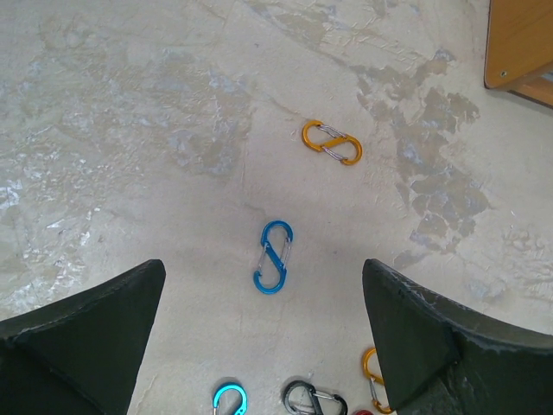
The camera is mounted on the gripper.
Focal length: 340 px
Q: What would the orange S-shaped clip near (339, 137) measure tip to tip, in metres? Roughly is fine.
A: 0.05 metres
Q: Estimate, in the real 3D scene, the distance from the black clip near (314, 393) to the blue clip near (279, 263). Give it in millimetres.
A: 96 millimetres
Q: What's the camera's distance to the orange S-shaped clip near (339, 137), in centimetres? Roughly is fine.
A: 26 centimetres
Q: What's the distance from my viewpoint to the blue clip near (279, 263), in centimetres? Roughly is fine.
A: 24 centimetres
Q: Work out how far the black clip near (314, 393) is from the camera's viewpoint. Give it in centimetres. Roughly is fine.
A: 24 centimetres
